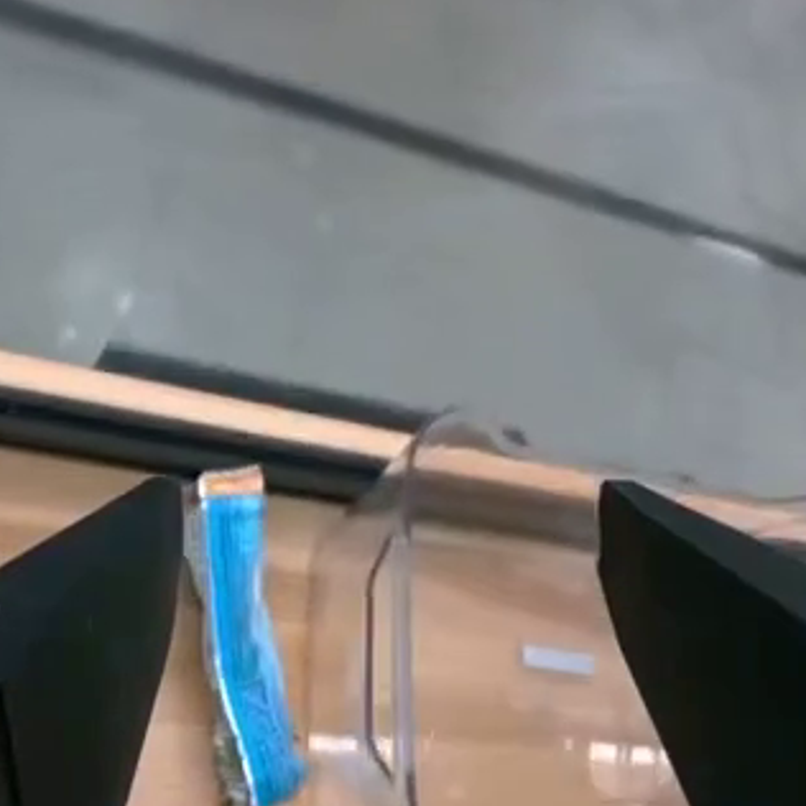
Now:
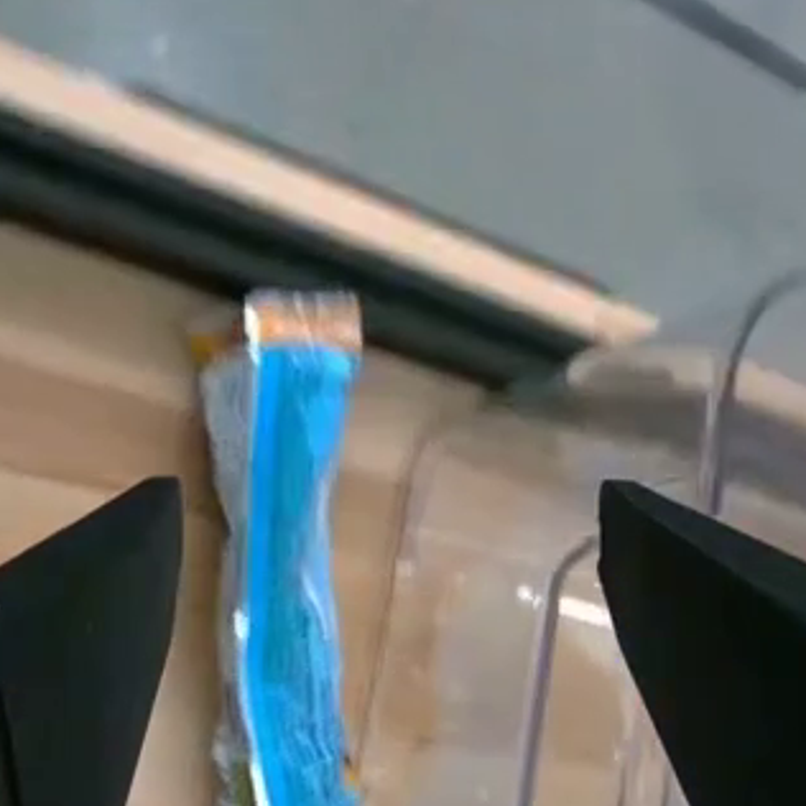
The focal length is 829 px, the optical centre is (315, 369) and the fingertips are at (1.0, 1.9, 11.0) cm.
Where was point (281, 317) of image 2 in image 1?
[218, 481]
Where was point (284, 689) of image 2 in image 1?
[247, 693]
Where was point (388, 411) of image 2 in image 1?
[295, 531]
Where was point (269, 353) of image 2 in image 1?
[211, 501]
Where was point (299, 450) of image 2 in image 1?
[237, 552]
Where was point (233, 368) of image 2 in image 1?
[195, 515]
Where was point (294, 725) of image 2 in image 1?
[256, 711]
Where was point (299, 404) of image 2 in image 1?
[233, 527]
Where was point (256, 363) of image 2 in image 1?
[204, 508]
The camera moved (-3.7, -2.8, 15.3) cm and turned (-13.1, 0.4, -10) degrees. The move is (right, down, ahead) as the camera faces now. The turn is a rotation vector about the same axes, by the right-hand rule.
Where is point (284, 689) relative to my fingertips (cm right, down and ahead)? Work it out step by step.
Same point in image 1: (247, 693)
Lens distortion: small
Corrected for the turn = (247, 693) rotated by (13.1, -0.4, 10) degrees = (209, 474)
Disparity in y = 474 - 689 = -215 px
Pixels from centre = 474 - 369 = 105 px
Depth = (focal length * move down - pixels from centre * move ahead) / disparity = (829 * (-2.8) - 105 * 15.3) / (-215) = (-2321.2 - 1606.5) / (-215) = -3927.7 / (-215) = 18.3 cm
Right of the camera = (x - centre x) * depth / focal length = (284 - 315) * 18.3 / 829 = -0.7 cm
Down from the camera = (y - centre y) * depth / focal length = (689 - 369) * 18.3 / 829 = 7.1 cm
From the fingertips = (right, down, depth) - fingertips = (-0.7, 7.1, 18.3) - (1.0, 1.9, 11.0) = (-1.7, 5.2, 7.3) cm
Between the fingers? no
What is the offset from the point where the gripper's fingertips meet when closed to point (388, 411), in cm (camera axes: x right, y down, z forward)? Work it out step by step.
Same point in image 1: (295, 531)
Lens distortion: small
Corrected for the turn = (295, 531) rotated by (13.1, -0.4, 10) degrees = (279, 334)
Disparity in x = 279 - 388 = -109 px
Pixels from centre = 279 - 315 = -36 px
Depth = (focal length * move right - pixels from centre * move ahead) / disparity = (829 * (-3.7) - (-36) * 15.3) / (-109) = (-3067.3 - (-550.8)) / (-109) = -2516.5 / (-109) = 23.1 cm
Right of the camera = (x - centre x) * depth / focal length = (388 - 315) * 23.1 / 829 = 2.0 cm
Down from the camera = (y - centre y) * depth / focal length = (411 - 369) * 23.1 / 829 = 1.2 cm
From the fingertips = (right, down, depth) - fingertips = (2.0, 1.2, 23.1) - (1.0, 1.9, 11.0) = (1.0, -0.7, 12.1) cm
Between the fingers? no
